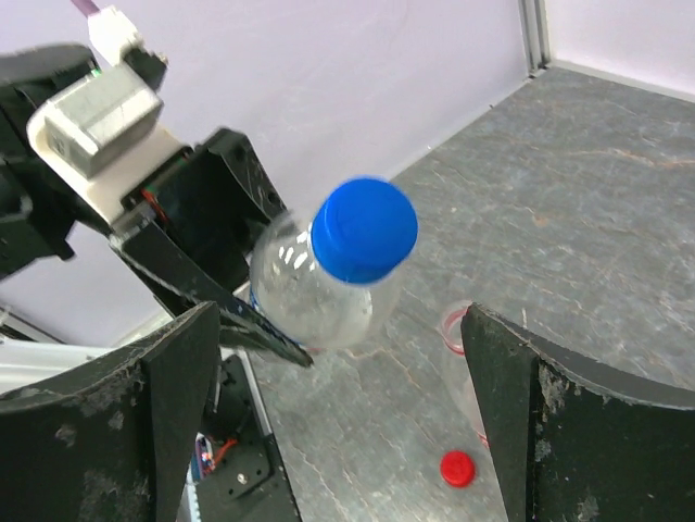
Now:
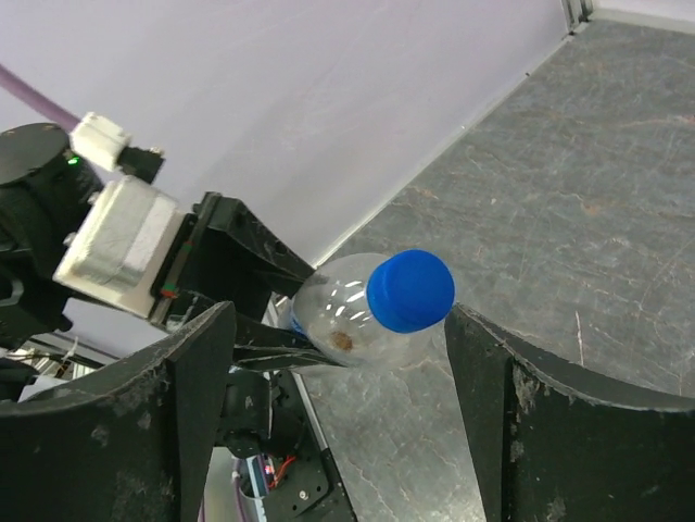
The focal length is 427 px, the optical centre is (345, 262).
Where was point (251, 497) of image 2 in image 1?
[184, 483]
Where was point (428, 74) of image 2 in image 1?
[403, 92]
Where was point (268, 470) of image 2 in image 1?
[205, 455]
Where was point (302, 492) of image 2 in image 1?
[240, 475]
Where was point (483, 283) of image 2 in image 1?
[439, 280]
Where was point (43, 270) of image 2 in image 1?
moved
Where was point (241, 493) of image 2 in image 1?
hidden
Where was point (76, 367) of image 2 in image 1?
[3, 339]
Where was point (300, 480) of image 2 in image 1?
[239, 463]
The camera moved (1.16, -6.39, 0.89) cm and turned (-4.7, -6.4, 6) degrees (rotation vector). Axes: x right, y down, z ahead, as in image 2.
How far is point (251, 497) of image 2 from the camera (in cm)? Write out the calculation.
In image 1: (184, 483)
Lens distortion: small
With the camera's turn undone = (184, 483) rotated by (4.7, 6.4, -6) degrees = (262, 446)
Shift in y = 446 - 497 = -51 px
Pixels from centre = 446 - 262 = 184 px
Depth = (focal length * move down - pixels from centre * move ahead) / shift = (427 * (-6.39) - 184 * 0.89) / (-51) = (-2728.53 - 163.76) / (-51) = -2892.29 / (-51) = 56.7 cm
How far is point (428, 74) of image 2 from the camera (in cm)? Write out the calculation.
In image 1: (403, 92)
Lens distortion: small
With the camera's turn undone = (403, 92) rotated by (4.7, 6.4, -6) degrees = (434, 38)
Shift in y = 38 - 74 = -36 px
Pixels from centre = 38 - 262 = -224 px
Depth = (focal length * move down - pixels from centre * move ahead) / shift = (427 * (-6.39) - (-224) * 0.89) / (-36) = (-2728.53 - (-199.36)) / (-36) = -2529.17 / (-36) = 70.3 cm
